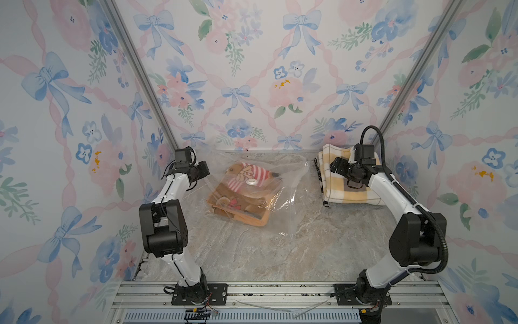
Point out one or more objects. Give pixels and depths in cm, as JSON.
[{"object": "clear plastic vacuum bag", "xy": [264, 192], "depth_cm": 84.9}, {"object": "white round bag valve", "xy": [249, 181], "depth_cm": 92.5}, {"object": "aluminium base rail", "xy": [248, 302], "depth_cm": 74.7}]
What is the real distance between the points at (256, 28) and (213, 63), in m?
0.23
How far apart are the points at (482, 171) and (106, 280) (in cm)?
129.1
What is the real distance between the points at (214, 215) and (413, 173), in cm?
93.0
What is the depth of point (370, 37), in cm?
80.9
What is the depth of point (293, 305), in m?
0.74
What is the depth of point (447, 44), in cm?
75.6
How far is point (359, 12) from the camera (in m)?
0.75
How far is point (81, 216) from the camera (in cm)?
59.4
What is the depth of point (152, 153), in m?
1.01
